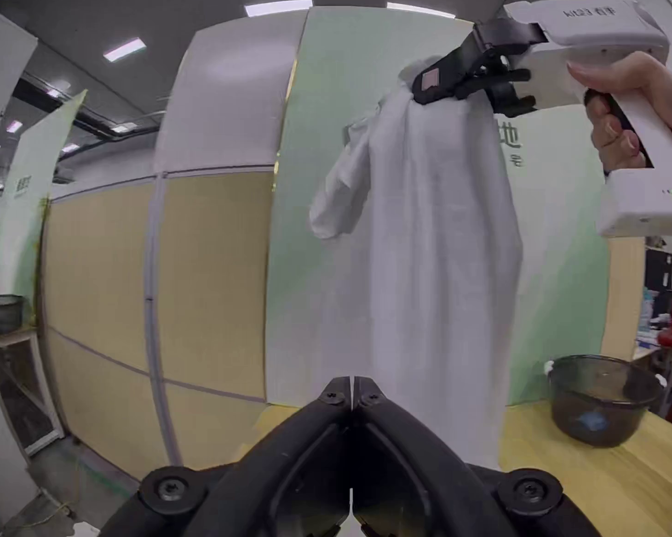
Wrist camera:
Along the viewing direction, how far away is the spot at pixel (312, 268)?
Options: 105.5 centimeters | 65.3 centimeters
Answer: 65.3 centimeters
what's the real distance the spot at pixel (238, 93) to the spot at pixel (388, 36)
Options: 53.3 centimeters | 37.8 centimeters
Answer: 53.3 centimeters
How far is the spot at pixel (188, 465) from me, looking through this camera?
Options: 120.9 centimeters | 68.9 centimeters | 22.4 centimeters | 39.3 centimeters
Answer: 68.9 centimeters
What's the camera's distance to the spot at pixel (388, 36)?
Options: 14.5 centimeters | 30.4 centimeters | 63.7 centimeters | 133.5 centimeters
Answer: 63.7 centimeters
